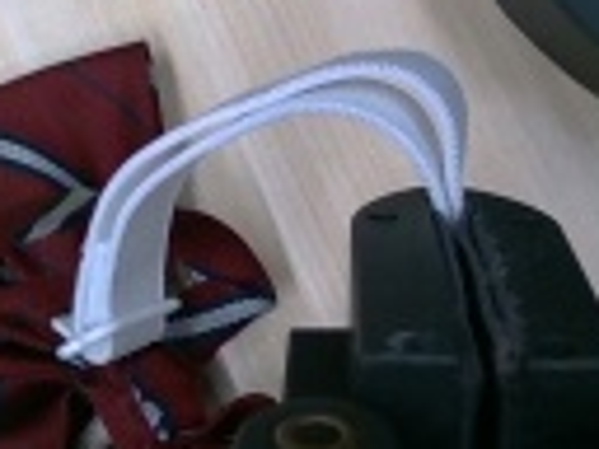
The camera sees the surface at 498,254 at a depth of 0.093 m.
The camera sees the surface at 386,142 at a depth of 0.198 m.
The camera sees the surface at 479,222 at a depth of 0.106 m.
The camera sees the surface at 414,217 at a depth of 0.110 m.
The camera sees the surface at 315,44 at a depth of 0.199 m.
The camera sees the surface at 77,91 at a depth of 0.197 m.
